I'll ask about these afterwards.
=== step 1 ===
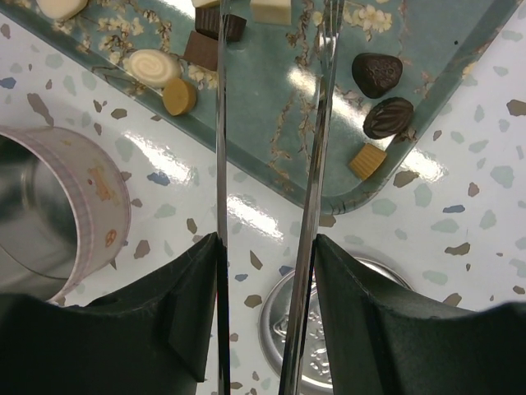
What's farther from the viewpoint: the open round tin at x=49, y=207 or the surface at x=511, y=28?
the open round tin at x=49, y=207

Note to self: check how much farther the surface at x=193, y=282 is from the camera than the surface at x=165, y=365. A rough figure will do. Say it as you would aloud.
two centimetres

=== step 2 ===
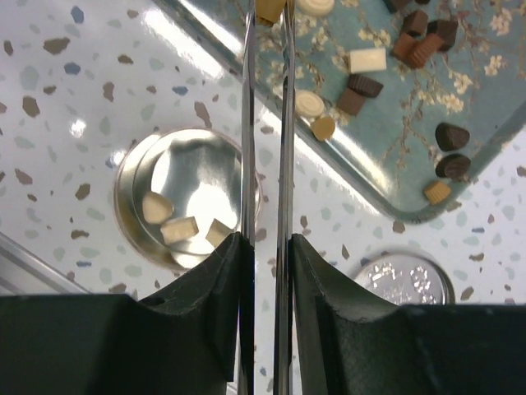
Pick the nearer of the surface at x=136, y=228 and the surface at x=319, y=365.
the surface at x=319, y=365

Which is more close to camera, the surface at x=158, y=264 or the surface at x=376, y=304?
the surface at x=376, y=304

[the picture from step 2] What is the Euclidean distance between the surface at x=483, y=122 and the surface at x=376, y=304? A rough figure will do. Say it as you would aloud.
thirty-seven centimetres

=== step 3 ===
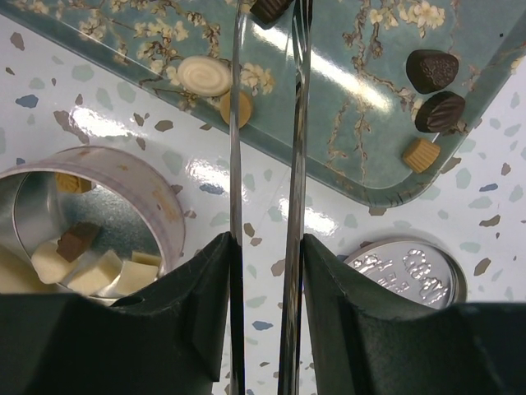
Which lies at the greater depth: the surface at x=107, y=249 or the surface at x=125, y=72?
the surface at x=107, y=249

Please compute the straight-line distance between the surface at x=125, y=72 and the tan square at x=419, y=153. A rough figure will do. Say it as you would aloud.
twenty-two centimetres

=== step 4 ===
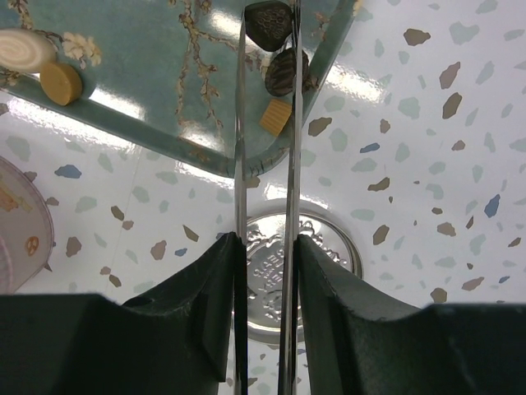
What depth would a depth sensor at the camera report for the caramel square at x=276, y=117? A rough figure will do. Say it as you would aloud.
twenty-two centimetres

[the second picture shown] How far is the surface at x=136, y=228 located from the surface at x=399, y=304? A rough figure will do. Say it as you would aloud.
thirty-one centimetres

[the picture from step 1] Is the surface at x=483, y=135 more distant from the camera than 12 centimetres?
yes

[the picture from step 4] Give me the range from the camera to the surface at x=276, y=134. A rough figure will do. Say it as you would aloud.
twenty-three centimetres

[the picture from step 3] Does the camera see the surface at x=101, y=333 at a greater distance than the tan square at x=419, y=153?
no

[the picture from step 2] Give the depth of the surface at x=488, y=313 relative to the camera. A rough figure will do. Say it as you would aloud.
three centimetres

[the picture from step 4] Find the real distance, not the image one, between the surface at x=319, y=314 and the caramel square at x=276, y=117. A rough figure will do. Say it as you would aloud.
seventeen centimetres

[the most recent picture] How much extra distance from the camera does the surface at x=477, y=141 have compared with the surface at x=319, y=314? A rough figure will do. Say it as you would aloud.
eighteen centimetres

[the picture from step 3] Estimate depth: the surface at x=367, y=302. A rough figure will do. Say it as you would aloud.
seven centimetres

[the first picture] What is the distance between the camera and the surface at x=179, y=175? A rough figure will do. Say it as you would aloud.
twenty-seven centimetres

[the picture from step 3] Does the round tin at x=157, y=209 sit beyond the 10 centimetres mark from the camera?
yes

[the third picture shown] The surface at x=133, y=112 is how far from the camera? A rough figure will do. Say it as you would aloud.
twenty-four centimetres

